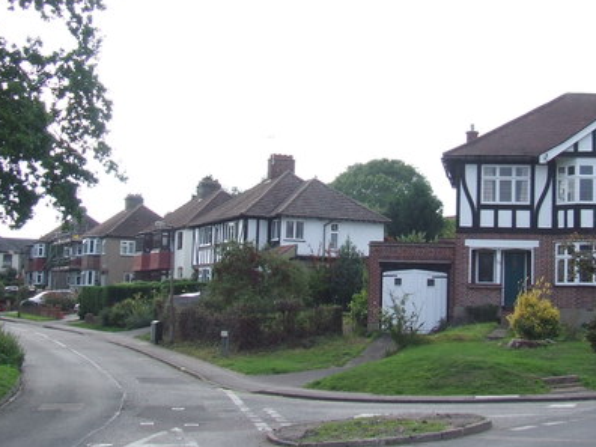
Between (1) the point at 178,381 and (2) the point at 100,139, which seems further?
(1) the point at 178,381

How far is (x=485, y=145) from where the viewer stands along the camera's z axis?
133ft

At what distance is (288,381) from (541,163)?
560 inches

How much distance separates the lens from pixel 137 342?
51.5 metres

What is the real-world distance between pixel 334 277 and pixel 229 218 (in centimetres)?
1532

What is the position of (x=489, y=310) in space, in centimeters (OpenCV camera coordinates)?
(751, 342, 3932)

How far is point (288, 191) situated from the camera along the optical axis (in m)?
64.6

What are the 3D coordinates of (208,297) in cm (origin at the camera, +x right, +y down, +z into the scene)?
(-391, 322, 4452)

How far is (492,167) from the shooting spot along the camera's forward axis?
131ft

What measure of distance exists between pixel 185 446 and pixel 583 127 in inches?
1110

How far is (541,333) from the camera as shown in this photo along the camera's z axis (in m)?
32.2

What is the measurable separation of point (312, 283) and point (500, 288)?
10772 mm

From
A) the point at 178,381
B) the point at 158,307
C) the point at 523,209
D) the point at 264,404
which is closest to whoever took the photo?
the point at 264,404

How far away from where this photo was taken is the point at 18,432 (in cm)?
1982

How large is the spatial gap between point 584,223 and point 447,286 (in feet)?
19.8

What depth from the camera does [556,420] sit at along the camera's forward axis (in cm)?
1949

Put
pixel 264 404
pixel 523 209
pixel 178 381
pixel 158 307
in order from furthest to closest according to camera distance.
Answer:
pixel 158 307
pixel 523 209
pixel 178 381
pixel 264 404

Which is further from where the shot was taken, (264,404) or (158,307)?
(158,307)

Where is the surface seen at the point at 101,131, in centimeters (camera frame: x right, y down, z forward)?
(-418, -196, 2161)

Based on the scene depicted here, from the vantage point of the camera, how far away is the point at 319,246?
59.2 meters

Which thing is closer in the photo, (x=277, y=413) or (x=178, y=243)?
(x=277, y=413)

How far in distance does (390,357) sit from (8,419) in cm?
1341

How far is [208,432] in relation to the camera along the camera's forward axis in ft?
64.3
